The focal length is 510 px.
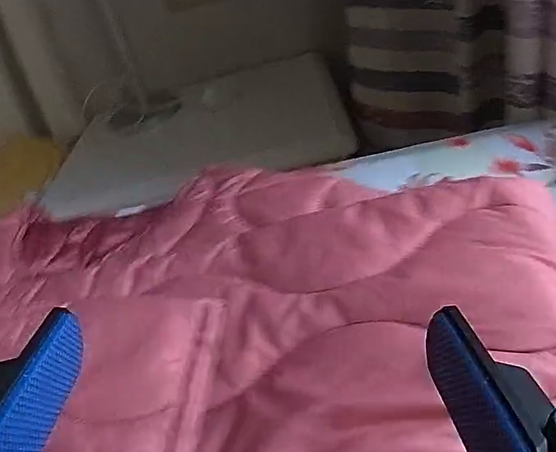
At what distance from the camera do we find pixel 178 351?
22.5 centimetres

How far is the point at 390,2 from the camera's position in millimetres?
673

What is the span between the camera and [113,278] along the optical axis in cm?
26.7

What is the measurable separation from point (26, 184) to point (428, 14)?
2.552ft

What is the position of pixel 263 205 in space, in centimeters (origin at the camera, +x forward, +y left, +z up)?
(31.5, 0.9, 1.3)

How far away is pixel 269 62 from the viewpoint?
1.03 meters

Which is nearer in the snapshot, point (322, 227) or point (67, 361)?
point (67, 361)

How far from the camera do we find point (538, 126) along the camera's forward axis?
366 mm

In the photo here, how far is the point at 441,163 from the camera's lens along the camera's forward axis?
1.182 feet

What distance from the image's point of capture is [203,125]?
2.848 feet

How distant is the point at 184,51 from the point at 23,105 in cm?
39.6

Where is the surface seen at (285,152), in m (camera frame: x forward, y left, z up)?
(0.740, -0.011, 0.107)

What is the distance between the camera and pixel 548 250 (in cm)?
20.1

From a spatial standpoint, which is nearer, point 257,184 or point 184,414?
point 184,414

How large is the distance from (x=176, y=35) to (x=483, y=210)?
92.3 cm

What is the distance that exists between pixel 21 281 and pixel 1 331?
5.1cm

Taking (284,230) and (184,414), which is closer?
(184,414)

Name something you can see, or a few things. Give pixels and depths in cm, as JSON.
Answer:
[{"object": "white nightstand", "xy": [209, 143], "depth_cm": 81.5}]
